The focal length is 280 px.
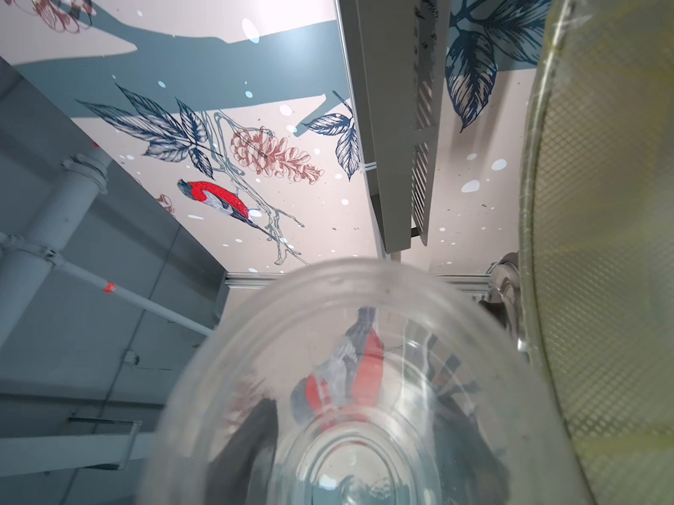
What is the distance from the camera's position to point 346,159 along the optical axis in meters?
0.51

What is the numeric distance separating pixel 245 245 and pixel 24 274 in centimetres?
130.3

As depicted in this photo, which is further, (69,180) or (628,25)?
(69,180)

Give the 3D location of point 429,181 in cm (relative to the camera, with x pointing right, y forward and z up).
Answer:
(10.0, 29.9, 7.2)

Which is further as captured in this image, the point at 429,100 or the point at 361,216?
the point at 361,216

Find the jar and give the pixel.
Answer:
(361,393)

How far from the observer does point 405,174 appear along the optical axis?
11.19 inches

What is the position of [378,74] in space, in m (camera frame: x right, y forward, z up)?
(0.030, 0.200, 0.119)

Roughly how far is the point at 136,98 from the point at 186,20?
0.578 feet

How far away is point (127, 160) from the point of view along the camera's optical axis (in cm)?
59.7

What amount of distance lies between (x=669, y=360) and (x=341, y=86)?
41.2 cm

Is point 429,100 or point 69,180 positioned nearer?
point 429,100

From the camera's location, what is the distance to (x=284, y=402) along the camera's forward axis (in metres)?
0.15

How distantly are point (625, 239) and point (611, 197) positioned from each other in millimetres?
23

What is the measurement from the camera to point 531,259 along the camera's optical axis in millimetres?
165

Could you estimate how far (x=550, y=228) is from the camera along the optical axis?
160 millimetres

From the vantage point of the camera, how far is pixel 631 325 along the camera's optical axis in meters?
0.14

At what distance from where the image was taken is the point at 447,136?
17.13 inches
